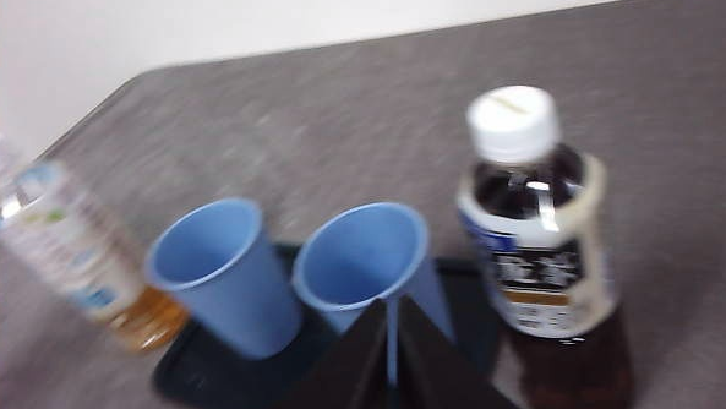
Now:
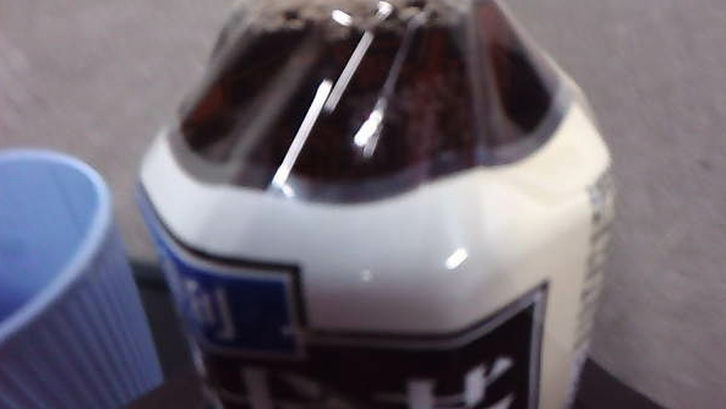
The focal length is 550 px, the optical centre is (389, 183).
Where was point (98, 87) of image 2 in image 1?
[357, 137]
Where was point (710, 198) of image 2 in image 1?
out of view
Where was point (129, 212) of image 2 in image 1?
hidden
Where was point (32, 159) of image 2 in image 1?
[381, 202]
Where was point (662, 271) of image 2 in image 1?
out of view
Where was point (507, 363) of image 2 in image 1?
on the gripper
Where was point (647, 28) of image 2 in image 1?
out of view
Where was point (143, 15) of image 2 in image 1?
[371, 75]
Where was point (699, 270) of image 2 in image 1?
out of view
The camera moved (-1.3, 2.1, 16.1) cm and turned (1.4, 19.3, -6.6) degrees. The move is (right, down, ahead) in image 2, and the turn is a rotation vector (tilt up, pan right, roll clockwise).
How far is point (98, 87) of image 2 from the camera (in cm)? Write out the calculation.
Same point in image 1: (357, 137)
Lens distortion: small
Corrected for the turn = (357, 137) rotated by (-1.4, -19.3, 6.6) degrees = (166, 133)
Parallax in x = 166 - 98 = 68 px
Pixels from centre = 166 - 389 = -223 px
Depth = (focal length · move right - pixels from centre · move ahead) / parallax = (550 · (-1.3) - (-223) · 16.1) / 68 = (-715 - (-3590.3)) / 68 = 2875.3 / 68 = 42.3 cm
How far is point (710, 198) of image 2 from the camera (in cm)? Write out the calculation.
Same point in image 1: out of view, so can't triangulate
Depth by eye ≈ 31.3 cm
